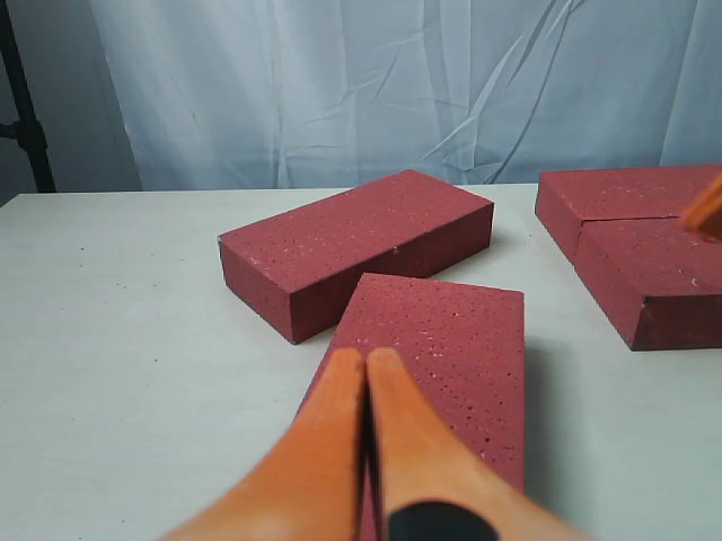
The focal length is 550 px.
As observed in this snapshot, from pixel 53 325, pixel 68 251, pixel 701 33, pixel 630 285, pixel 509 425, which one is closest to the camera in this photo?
pixel 509 425

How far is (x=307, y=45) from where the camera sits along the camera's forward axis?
679 millimetres

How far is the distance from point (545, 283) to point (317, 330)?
0.702 ft

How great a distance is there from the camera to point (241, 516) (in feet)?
0.204

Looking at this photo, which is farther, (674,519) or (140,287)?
(140,287)

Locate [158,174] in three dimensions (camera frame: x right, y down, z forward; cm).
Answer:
(-28.0, -10.0, 77.7)

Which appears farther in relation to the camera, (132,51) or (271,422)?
(132,51)

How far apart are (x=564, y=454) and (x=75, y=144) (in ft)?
2.378

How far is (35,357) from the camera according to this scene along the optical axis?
429mm

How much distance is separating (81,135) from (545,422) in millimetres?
695

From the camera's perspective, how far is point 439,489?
0.068 metres

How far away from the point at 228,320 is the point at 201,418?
0.107 metres

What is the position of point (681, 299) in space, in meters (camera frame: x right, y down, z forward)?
(0.228, 0.038, 0.396)

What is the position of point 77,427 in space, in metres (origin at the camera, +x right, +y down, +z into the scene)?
(-0.185, 0.119, 0.367)

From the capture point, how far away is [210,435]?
14.11 inches

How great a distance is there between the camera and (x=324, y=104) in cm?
71.4

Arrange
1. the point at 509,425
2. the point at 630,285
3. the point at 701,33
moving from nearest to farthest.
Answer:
the point at 509,425 → the point at 630,285 → the point at 701,33

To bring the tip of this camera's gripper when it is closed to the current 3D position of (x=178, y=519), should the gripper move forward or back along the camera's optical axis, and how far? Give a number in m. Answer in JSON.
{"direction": "forward", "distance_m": 0.189}

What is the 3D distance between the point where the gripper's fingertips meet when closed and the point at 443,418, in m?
0.195

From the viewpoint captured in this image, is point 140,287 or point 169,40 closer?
point 140,287

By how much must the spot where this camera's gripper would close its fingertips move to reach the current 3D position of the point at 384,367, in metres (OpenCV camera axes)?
(0.003, -0.009, -0.015)

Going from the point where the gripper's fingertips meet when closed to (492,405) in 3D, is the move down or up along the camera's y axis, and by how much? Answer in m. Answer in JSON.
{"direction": "down", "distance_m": 0.056}

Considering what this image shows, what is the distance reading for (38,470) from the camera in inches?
13.33

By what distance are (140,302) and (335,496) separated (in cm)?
46.4

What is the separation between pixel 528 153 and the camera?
74.5cm

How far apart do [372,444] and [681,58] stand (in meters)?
0.742

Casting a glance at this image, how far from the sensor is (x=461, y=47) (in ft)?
2.225
